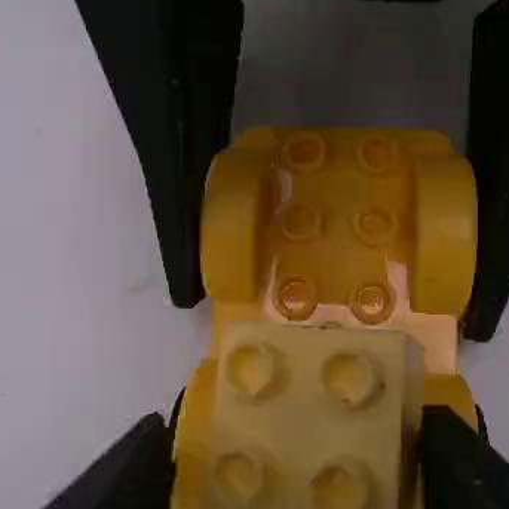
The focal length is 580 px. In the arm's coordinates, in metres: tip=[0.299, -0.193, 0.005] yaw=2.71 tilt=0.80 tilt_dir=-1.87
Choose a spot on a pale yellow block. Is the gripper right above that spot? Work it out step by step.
Pale yellow block: pixel (303, 456)
Where the gripper would land: (297, 441)
Offset right in the image ≈ 0.002 m
Offset up in the image ≈ -0.002 m
Image right, in the arm's axes = (cos(yaw), sin(yaw)) = (cos(2.71), sin(2.71)) = (-0.908, 0.418)
Image up, in the arm's axes = (-sin(yaw), cos(yaw)) = (-0.418, -0.908)
Move = offset right × image right + offset up × image up = 0.002 × (-0.908, 0.418) + (-0.002) × (-0.418, -0.908) = (-0.001, 0.003) m
New position = tip + move = (0.299, -0.193) + (-0.001, 0.003) = (0.298, -0.190) m
Length of the move = √((-0.001)² + 0.003²) = 0.003 m
Lined up (within 0.02 m)? 0.003 < 0.02, so yes
